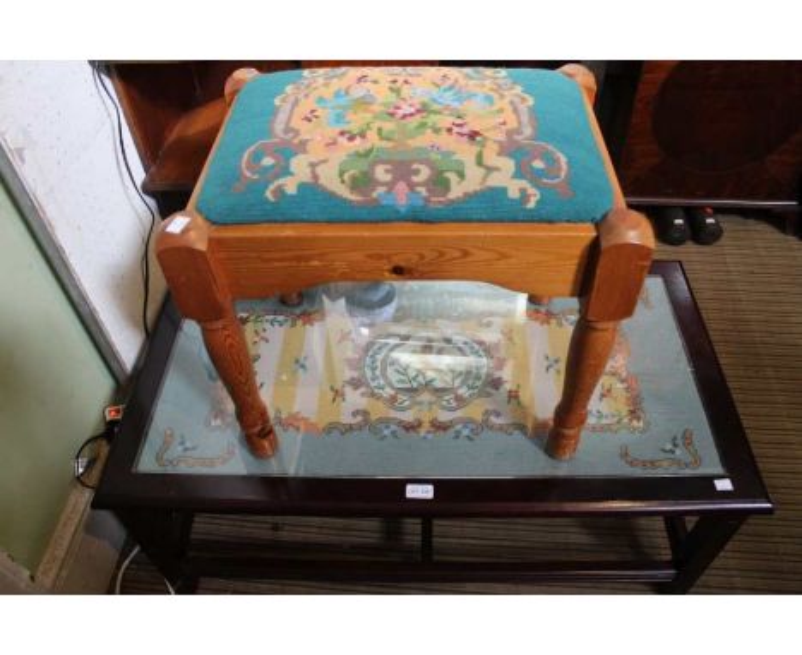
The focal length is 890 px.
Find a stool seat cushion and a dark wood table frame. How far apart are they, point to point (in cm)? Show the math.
Stool seat cushion: at (405, 150), depth ≈ 94.2 cm
Dark wood table frame: at (454, 499), depth ≈ 108.3 cm
Gap across the image ≈ 40.1 cm
Depth gap = 108.3 − 94.2 = 14.1 cm
Distance = √(gap across the image² + depth gap²) = √(40.1² + 14.1²) = 42.5 cm
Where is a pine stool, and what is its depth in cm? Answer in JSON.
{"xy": [406, 206], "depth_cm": 90.0}
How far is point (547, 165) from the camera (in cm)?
92.8
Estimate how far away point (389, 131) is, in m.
0.97
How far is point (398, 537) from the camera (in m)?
1.30
